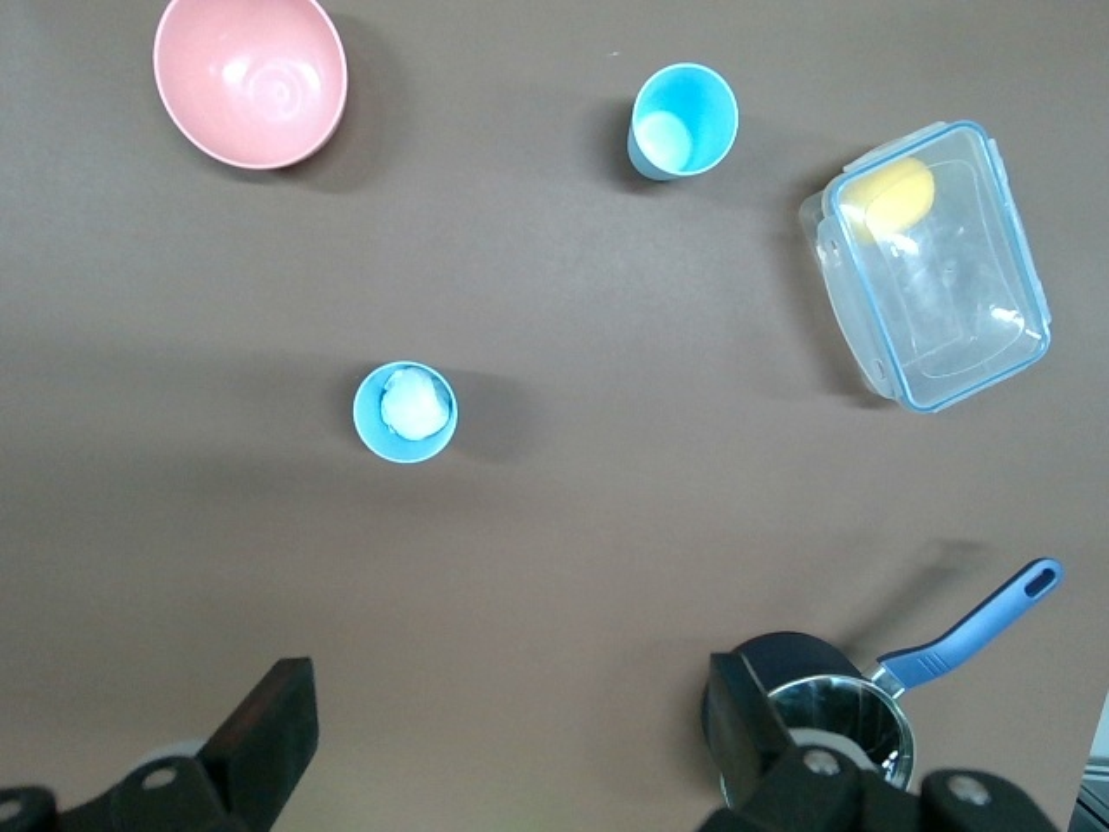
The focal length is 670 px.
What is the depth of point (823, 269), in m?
0.556
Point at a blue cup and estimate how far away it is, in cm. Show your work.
Location: (683, 130)
Edge pixels: (633, 115), (734, 131)
Span in pixels = √((734 − 633)² + (131 − 115)²) = 102 px
Actual span ≈ 8.3 cm
Distance from the camera = focal length × actual span ÷ span in pixels = 670 × 8.3 ÷ 102 = 54.5 cm
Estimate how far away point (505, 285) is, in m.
0.563
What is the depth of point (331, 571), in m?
0.596
